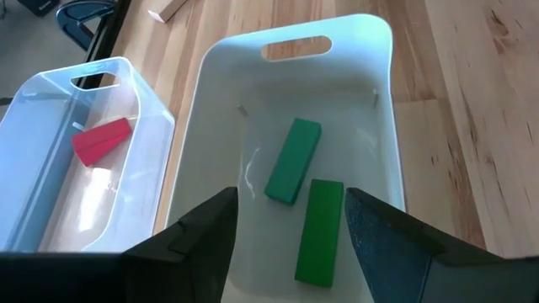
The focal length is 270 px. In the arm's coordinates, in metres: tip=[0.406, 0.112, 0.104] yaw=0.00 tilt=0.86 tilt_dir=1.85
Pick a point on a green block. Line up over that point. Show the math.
Green block: pixel (315, 265)
Going straight down, the gripper lands at: (329, 241)
Offset right in the image: about -0.012 m
Offset up in the image: about -0.016 m
Image right, in the arm's axes = (cos(yaw), sin(yaw)) = (cos(0.00), sin(0.00)) = (1.000, 0.000)
Image up, in the arm's axes = (-sin(yaw), cos(yaw)) = (0.000, 1.000)
Move = offset right * image right + offset up * image up = -0.012 * (1.000, 0.000) + (-0.016) * (0.000, 1.000) = (-0.012, -0.016) m
New position = tip + move = (0.406, 0.112) + (-0.012, -0.016) = (0.394, 0.096) m
Length of the move = sqrt((-0.012)^2 + (-0.016)^2) = 0.02000 m
Lined up before moving (within 0.02 m)? 0.02000 >= 0.02, so no
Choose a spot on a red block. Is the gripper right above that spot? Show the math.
Red block: pixel (96, 141)
Going straight down, the gripper lands at: (329, 241)
Offset right in the image: about -0.246 m
Offset up in the image: about 0.118 m
Image right, in the arm's axes = (cos(yaw), sin(yaw)) = (cos(0.00), sin(0.00)) = (1.000, 0.000)
Image up, in the arm's axes = (-sin(yaw), cos(yaw)) = (0.000, 1.000)
Move = offset right * image right + offset up * image up = -0.246 * (1.000, 0.000) + 0.118 * (0.000, 1.000) = (-0.246, 0.118) m
New position = tip + move = (0.406, 0.112) + (-0.246, 0.118) = (0.160, 0.230) m
Length of the move = sqrt((-0.246)^2 + 0.118^2) = 0.273 m
Lined up (within 0.02 m)? 0.273 >= 0.02, so no
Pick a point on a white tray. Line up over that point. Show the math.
White tray: pixel (326, 88)
Going straight down, the gripper lands at: (329, 241)
Offset right in the image: about 0.011 m
Offset up in the image: about 0.137 m
Image right, in the arm's axes = (cos(yaw), sin(yaw)) = (cos(0.00), sin(0.00)) = (1.000, 0.000)
Image up, in the arm's axes = (-sin(yaw), cos(yaw)) = (0.000, 1.000)
Move = offset right * image right + offset up * image up = 0.011 * (1.000, 0.000) + 0.137 * (0.000, 1.000) = (0.011, 0.137) m
New position = tip + move = (0.406, 0.112) + (0.011, 0.137) = (0.417, 0.249) m
Length of the move = sqrt(0.011^2 + 0.137^2) = 0.137 m
Lined up before moving (within 0.02 m)? 0.137 >= 0.02, so no
